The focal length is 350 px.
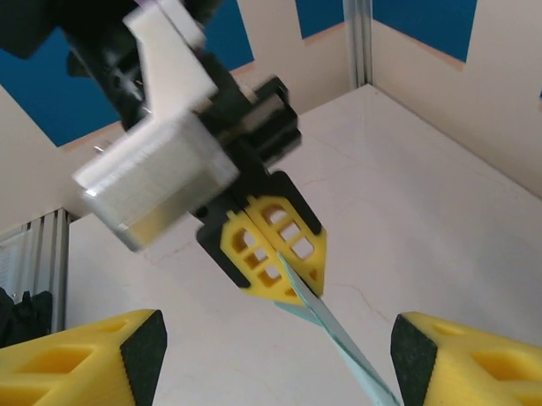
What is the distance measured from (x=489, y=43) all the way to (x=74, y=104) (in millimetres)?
660

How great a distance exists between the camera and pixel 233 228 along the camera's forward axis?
16.4cm

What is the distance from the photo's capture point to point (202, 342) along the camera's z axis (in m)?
0.464

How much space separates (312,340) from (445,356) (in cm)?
39.3

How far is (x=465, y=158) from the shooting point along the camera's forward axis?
1.844 feet

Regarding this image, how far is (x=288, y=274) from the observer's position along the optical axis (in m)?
0.168

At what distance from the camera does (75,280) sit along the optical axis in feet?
1.943

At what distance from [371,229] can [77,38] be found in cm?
43.8

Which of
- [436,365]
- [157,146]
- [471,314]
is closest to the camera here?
[436,365]

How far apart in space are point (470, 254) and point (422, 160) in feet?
0.624

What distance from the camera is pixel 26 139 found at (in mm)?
615

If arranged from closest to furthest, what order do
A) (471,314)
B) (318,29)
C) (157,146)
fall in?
(157,146), (471,314), (318,29)

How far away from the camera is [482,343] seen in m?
0.071

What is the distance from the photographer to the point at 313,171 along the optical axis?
627mm

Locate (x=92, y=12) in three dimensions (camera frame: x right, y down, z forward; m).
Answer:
(-0.090, -0.096, 0.174)

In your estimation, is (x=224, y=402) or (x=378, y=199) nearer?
(x=224, y=402)

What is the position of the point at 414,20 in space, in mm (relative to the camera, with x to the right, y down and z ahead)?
(243, -309, 581)

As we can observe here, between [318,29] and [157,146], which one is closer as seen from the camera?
[157,146]

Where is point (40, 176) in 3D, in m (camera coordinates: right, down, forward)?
(-0.447, -0.052, 0.669)

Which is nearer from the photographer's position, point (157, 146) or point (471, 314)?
point (157, 146)

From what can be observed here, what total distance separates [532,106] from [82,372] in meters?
0.563

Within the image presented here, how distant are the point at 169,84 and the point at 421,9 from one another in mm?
600

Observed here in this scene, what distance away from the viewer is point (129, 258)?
596mm
